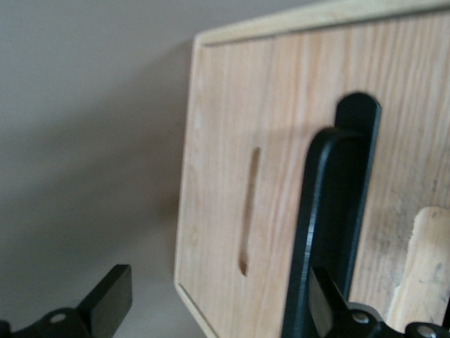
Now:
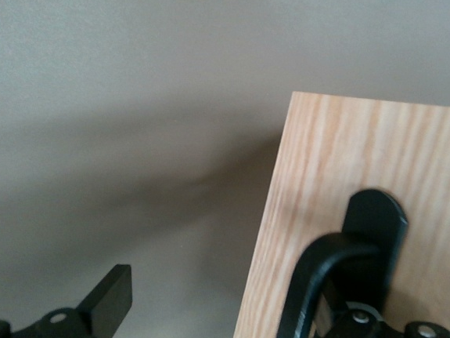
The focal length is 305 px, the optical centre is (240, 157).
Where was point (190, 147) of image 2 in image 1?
[9, 103]
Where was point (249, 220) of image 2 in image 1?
[121, 185]
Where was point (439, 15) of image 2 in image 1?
out of view
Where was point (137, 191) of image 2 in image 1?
out of view
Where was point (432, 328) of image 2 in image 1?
on the gripper
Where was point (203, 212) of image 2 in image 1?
[54, 182]
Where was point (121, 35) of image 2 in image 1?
out of view
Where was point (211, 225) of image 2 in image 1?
[70, 195]
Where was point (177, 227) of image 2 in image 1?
[20, 203]
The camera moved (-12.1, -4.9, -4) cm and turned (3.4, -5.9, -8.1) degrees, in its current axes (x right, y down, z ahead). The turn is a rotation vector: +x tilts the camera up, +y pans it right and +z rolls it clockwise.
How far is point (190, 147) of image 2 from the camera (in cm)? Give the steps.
Same point in image 1: (9, 103)
Lens distortion: small
Without the rotation = (9, 103) rotated by (-3.4, 5.9, 8.1) degrees = (65, 97)
Parallax in x = 65 − 190 = -125 px
Pixels from centre = 65 − 240 = -175 px
Depth = (focal length × move right − pixels from centre × move ahead) ÷ parallax = (305 × (-12.1) − (-175) × (-4)) ÷ (-125) = (-3690.5 − 700) ÷ (-125) = -4390.5 ÷ (-125) = 35.1 cm
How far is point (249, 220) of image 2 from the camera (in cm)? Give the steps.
Same point in image 1: (121, 185)
Lens distortion: small
Without the rotation = (121, 185) rotated by (-3.4, 5.9, 8.1) degrees = (151, 188)
Parallax in x = 151 − 249 = -98 px
Pixels from centre = 151 − 240 = -89 px
Depth = (focal length × move right − pixels from centre × move ahead) ÷ parallax = (305 × (-12.1) − (-89) × (-4)) ÷ (-98) = (-3690.5 − 356) ÷ (-98) = -4046.5 ÷ (-98) = 41.3 cm
